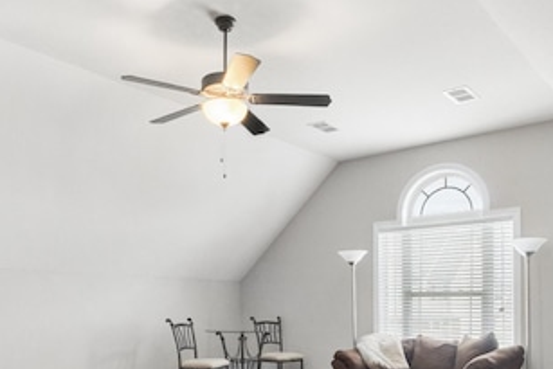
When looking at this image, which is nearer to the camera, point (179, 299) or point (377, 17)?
point (377, 17)

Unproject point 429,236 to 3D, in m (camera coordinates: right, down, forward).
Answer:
(1.66, 0.58, 6.71)

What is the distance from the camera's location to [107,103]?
5.08 metres

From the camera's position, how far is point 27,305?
5.81 m

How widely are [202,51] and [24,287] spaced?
3081 millimetres

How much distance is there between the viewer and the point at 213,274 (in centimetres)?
778

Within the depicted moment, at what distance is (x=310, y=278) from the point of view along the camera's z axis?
751 centimetres

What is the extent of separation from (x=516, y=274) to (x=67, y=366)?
456 centimetres

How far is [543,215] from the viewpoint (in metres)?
5.97

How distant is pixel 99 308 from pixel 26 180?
1.88 metres

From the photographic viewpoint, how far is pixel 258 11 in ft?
12.3

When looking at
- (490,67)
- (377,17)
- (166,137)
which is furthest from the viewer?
(166,137)

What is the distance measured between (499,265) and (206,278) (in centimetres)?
351

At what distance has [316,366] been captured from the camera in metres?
7.30

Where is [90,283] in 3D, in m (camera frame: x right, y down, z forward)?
(-1.97, 1.06, 6.40)

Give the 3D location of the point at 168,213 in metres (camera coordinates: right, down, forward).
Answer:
(-1.15, 0.31, 6.48)

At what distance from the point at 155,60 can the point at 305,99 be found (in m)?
1.29

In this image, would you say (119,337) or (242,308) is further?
(242,308)

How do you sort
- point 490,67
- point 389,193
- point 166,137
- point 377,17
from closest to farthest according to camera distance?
point 377,17 < point 490,67 < point 166,137 < point 389,193

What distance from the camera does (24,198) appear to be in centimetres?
528

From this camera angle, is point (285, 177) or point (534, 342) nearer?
point (534, 342)

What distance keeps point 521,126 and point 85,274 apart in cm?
465

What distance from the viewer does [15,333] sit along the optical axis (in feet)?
18.6
